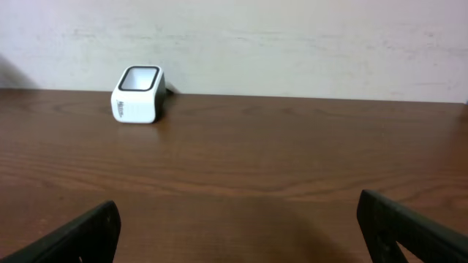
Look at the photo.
Q: How far forward is the white barcode scanner, measured from the fingertips along where the gripper points?
A: 377 millimetres
Q: sideways offset the white barcode scanner vs gripper
A: Left 184 millimetres
